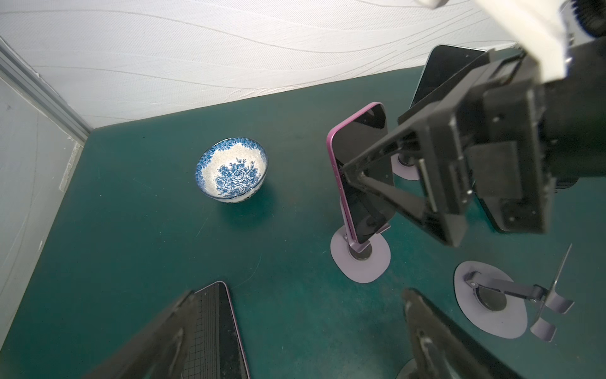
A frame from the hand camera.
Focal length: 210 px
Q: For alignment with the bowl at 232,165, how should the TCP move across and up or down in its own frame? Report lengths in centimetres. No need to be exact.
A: Left 12 cm; down 6 cm
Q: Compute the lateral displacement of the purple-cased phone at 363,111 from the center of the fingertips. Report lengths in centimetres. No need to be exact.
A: Right 6 cm
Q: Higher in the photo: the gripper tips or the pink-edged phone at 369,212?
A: The pink-edged phone at 369,212
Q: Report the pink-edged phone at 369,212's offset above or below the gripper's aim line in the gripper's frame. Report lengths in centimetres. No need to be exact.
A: Down 5 cm
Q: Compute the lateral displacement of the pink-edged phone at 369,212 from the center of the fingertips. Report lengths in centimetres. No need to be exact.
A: Right 8 cm
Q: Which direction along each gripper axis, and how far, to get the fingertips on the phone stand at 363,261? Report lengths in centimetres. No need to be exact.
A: Right 10 cm; down 15 cm; forward 16 cm
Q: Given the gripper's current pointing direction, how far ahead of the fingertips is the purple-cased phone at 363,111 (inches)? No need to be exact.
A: About 6 in
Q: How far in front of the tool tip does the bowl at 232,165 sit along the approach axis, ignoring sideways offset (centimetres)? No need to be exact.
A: About 31 cm
